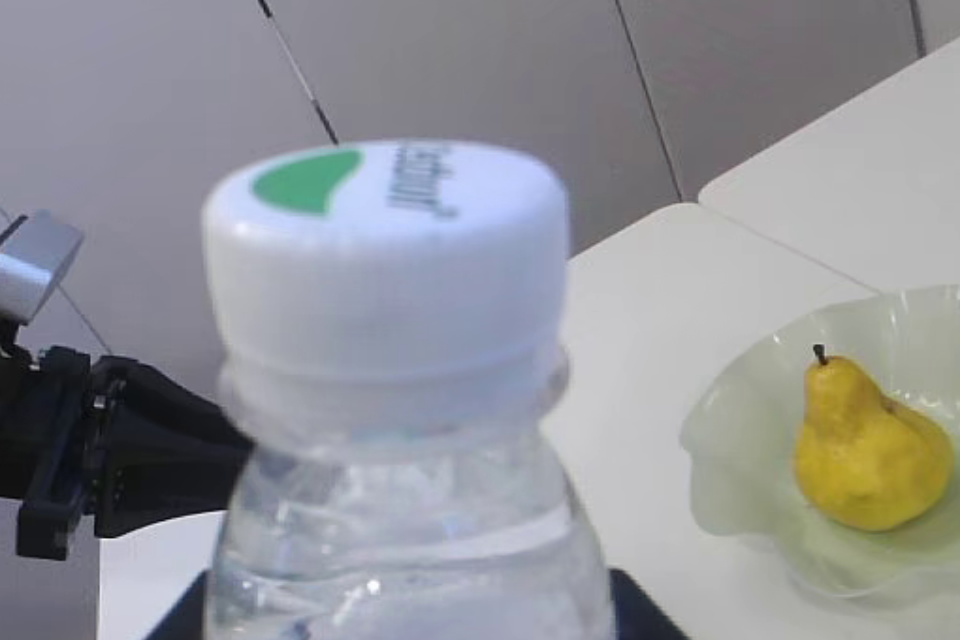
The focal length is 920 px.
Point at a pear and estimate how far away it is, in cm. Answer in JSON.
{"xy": [870, 450], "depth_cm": 46.5}
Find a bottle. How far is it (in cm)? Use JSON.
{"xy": [407, 605], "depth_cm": 10.2}
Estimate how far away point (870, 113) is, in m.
0.844
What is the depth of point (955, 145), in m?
0.742
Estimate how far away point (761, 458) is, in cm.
53.6
